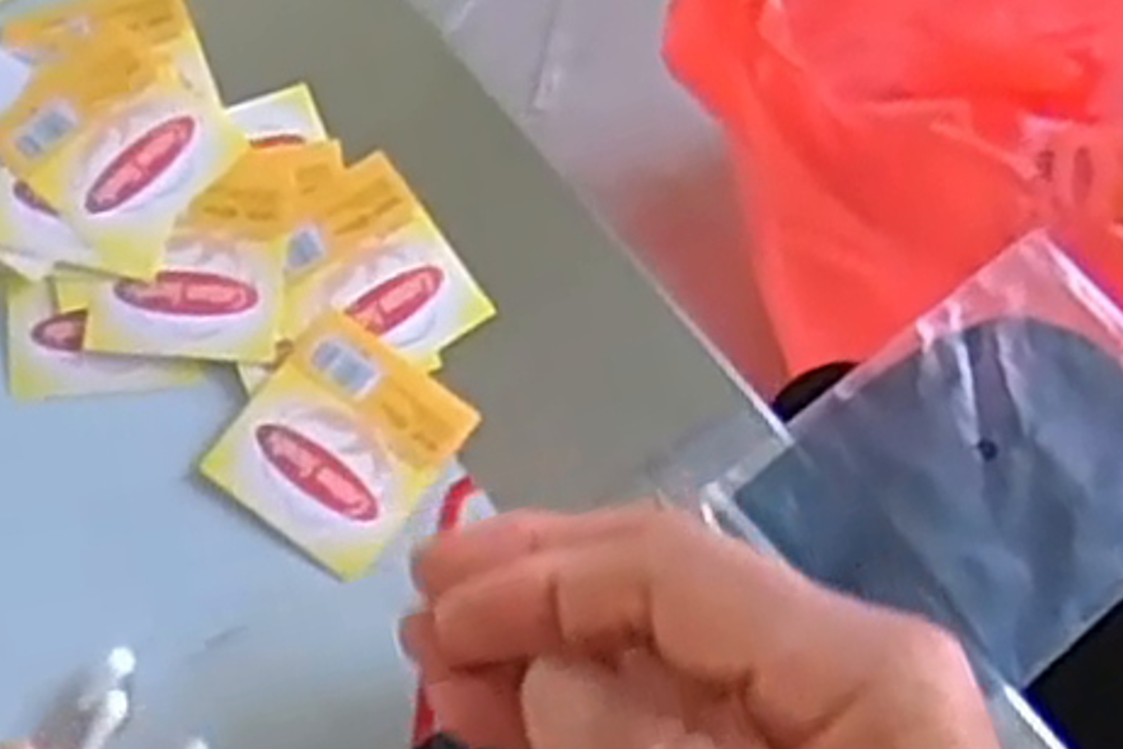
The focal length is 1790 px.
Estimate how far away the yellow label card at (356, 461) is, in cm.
36.1
